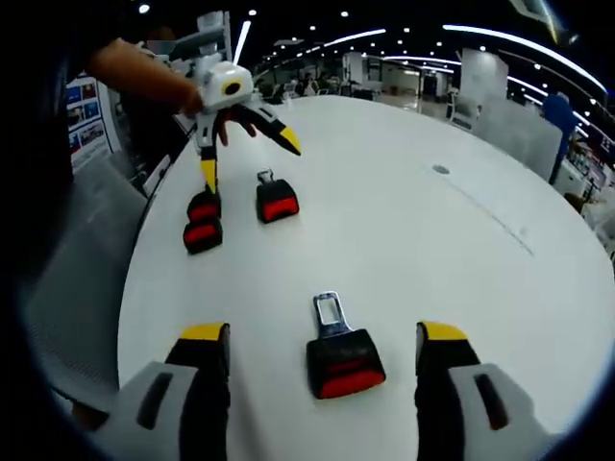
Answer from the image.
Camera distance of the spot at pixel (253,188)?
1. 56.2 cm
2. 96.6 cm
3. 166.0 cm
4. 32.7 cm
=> 4. 32.7 cm
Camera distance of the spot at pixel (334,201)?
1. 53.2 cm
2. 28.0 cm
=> 2. 28.0 cm
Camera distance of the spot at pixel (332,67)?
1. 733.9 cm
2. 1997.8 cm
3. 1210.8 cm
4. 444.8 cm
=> 4. 444.8 cm
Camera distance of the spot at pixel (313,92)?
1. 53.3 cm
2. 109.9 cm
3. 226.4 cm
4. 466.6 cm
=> 4. 466.6 cm
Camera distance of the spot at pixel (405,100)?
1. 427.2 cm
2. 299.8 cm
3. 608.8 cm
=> 1. 427.2 cm
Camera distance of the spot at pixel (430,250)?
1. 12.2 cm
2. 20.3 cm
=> 2. 20.3 cm
